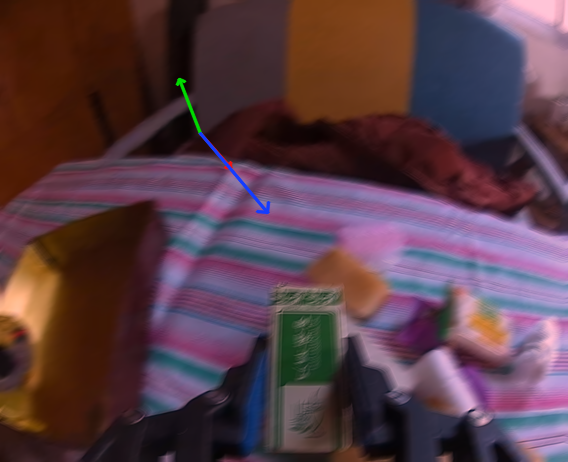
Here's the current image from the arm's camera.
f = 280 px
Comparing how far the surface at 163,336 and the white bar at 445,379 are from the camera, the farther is the surface at 163,336.
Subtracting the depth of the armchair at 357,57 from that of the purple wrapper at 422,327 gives -19.6 inches.
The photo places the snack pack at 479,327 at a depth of 7.2 inches.
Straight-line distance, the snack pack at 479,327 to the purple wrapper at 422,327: 2.1 inches.
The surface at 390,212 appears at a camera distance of 13.4 inches.
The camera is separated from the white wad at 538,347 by 6.2 inches.
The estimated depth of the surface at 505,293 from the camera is 9.5 inches.
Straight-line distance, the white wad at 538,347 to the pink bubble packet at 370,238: 8.2 inches.
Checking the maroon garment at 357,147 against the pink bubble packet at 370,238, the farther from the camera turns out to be the maroon garment.
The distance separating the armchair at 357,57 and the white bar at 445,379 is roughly 33.2 inches.
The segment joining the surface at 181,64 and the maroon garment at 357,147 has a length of 35.9 inches.
